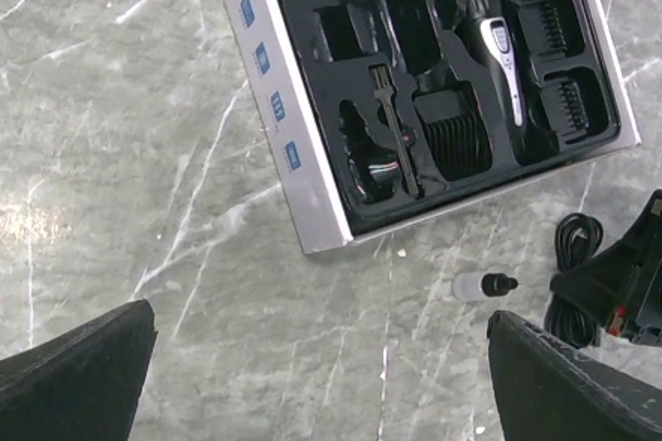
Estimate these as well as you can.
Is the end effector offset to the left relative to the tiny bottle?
yes

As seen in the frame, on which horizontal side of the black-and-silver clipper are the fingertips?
left

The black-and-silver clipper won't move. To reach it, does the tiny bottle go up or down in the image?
up

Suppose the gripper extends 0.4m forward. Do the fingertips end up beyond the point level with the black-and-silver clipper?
yes

